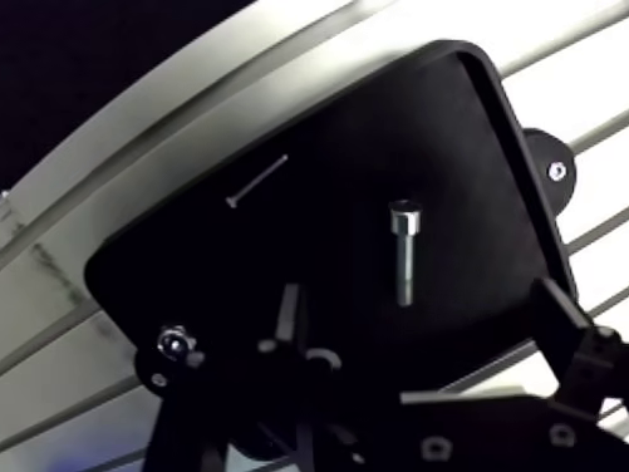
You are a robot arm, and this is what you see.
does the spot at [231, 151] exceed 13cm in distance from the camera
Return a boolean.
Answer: true
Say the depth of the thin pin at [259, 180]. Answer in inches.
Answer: Somewhere near 7.8in.
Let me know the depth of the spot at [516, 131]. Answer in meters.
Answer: 0.177m.
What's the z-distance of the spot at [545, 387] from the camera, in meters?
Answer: The camera is 0.261m from the spot at [545, 387].
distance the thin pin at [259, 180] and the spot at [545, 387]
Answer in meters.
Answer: About 0.211m, straight-line.
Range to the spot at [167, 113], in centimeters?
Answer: About 19.3cm from the camera.
